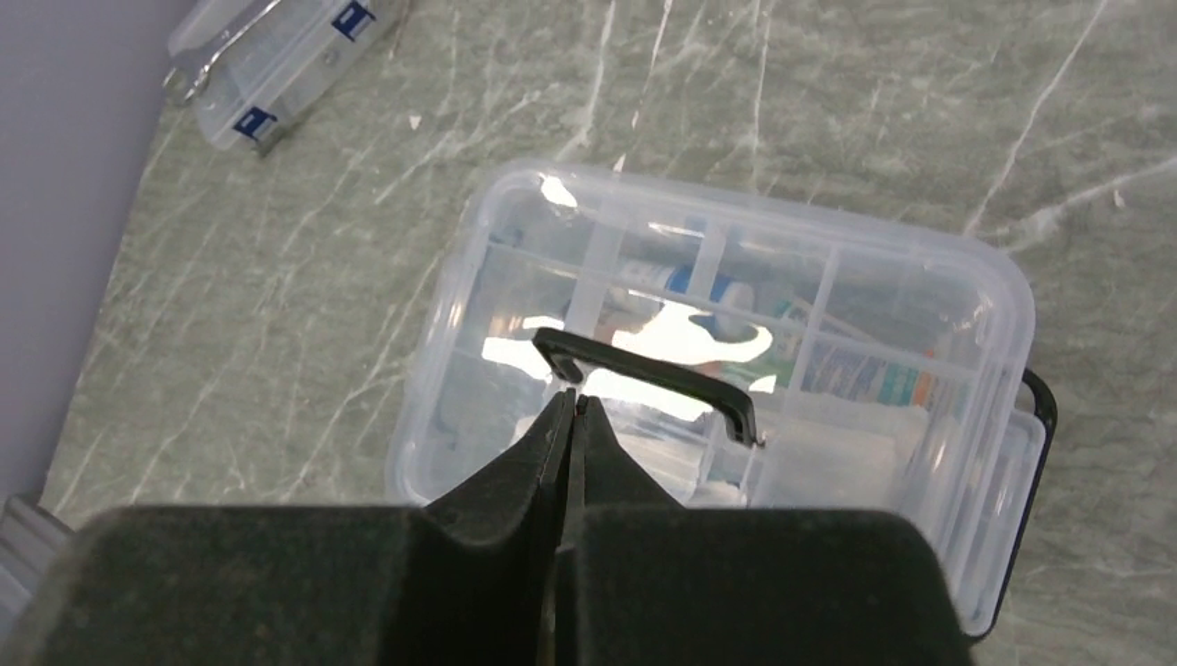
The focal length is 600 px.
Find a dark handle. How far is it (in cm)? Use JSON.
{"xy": [653, 378], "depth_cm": 18.8}
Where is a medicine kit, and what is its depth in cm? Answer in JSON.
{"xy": [888, 292], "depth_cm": 19.8}
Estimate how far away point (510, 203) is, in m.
0.260
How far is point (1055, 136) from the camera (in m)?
0.296
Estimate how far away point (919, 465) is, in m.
0.192
